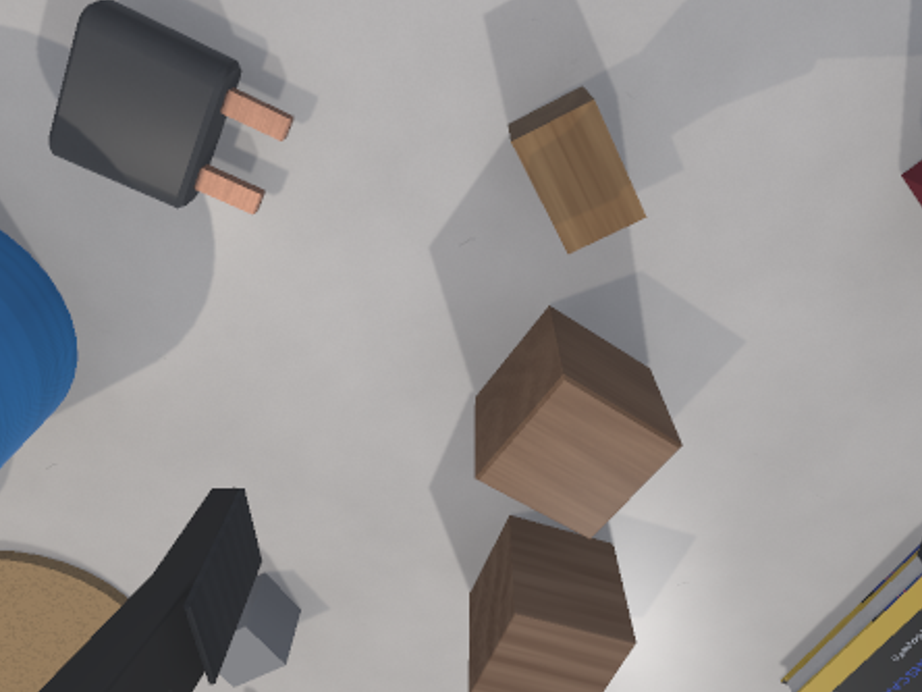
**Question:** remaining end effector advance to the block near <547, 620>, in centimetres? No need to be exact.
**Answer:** 6

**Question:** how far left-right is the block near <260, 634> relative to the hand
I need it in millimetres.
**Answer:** 96 left

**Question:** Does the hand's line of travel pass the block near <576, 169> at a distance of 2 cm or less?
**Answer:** no

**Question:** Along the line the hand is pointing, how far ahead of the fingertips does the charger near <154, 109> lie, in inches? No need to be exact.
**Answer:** 3

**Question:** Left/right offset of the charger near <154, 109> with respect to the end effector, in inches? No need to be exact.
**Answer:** 4 left

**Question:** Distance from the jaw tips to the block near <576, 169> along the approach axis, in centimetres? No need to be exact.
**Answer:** 8

